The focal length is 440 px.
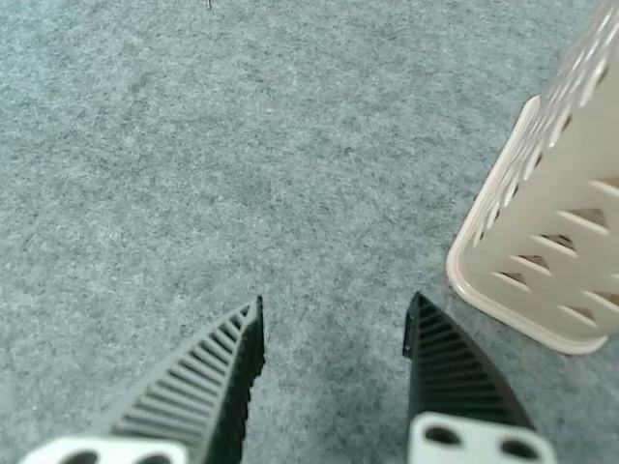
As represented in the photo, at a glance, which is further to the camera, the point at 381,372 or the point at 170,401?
the point at 381,372

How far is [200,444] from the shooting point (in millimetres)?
76

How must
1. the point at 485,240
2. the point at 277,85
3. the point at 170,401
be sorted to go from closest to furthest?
the point at 170,401
the point at 485,240
the point at 277,85

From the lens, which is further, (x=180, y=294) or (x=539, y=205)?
(x=180, y=294)

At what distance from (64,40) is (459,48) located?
0.17 meters

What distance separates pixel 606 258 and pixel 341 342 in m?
0.08

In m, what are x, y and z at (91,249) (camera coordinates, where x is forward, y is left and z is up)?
(0.154, 0.072, -0.008)

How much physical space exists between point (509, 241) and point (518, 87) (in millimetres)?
99

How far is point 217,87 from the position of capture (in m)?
0.18

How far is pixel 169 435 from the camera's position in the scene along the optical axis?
77 millimetres

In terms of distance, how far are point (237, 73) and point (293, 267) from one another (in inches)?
3.43

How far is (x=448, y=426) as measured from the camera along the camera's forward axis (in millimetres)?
74

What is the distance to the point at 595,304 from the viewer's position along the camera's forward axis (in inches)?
4.78

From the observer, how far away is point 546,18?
205 mm

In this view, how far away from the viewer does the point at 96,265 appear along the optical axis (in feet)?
0.50

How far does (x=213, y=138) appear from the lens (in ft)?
0.56

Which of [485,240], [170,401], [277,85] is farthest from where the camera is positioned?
[277,85]

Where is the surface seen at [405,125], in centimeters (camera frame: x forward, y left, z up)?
(17.8, -4.3, 4.1)

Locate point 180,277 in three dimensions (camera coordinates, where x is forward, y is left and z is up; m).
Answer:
(0.152, 0.041, -0.018)

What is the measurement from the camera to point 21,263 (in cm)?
15.0

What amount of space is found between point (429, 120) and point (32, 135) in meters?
0.16

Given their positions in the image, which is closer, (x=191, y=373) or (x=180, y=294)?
(x=191, y=373)
